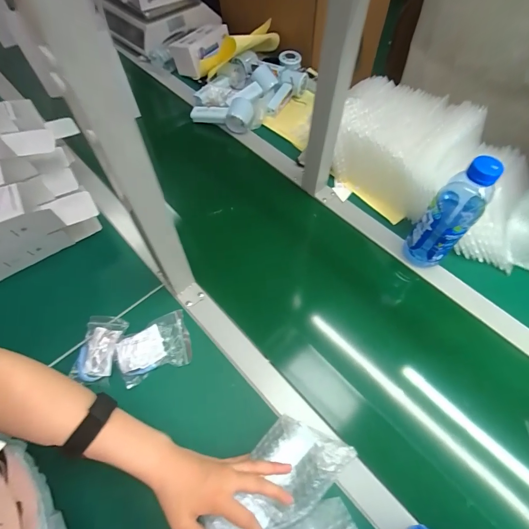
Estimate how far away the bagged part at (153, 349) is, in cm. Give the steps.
Edges: (116, 364), (189, 333)
Actual size ≈ 12.2 cm
Size in the image = sqrt((189 - 116)^2 + (364 - 333)^2) = 79 px
Focal length ≈ 320 px
Depth = focal length * actual size / size in the image = 320 * 12.2 / 79 = 49.4 cm
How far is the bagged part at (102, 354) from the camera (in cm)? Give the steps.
Edges: (110, 316), (85, 385)
Actual size ≈ 11.2 cm
Size in the image = sqrt((110 - 85)^2 + (385 - 316)^2) = 73 px
Depth = focal length * actual size / size in the image = 320 * 11.2 / 73 = 49.1 cm
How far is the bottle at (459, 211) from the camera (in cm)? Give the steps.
Edges: (499, 160), (409, 261)
Actual size ≈ 21.9 cm
Size in the image = sqrt((499 - 409)^2 + (261 - 160)^2) = 135 px
Depth = focal length * actual size / size in the image = 320 * 21.9 / 135 = 51.9 cm
